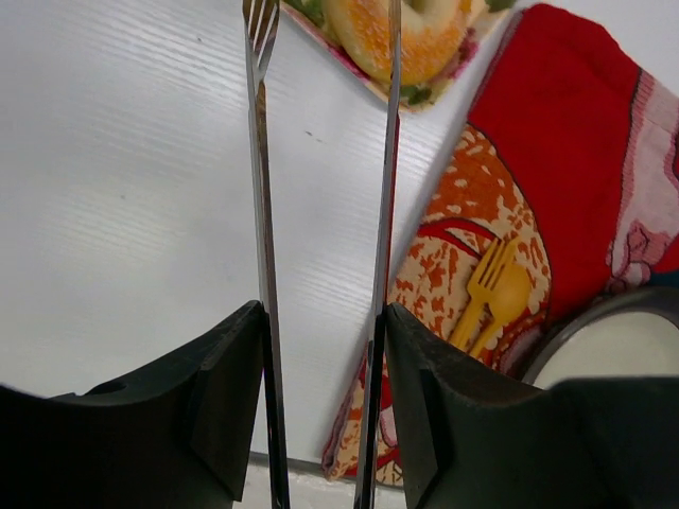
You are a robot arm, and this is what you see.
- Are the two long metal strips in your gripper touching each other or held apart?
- They are held apart, with a gap between them.
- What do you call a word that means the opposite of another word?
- An antonym
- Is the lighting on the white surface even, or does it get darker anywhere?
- It is uneven, with the surface looking dimmer toward the left.
- Tell me how far it is between point [172, 406] and the bagel at [408, 32].
- 22.5cm
- how far away is the bagel at [408, 32] from the camera in this shot
- 22.4cm
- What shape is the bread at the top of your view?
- Round, like a ring
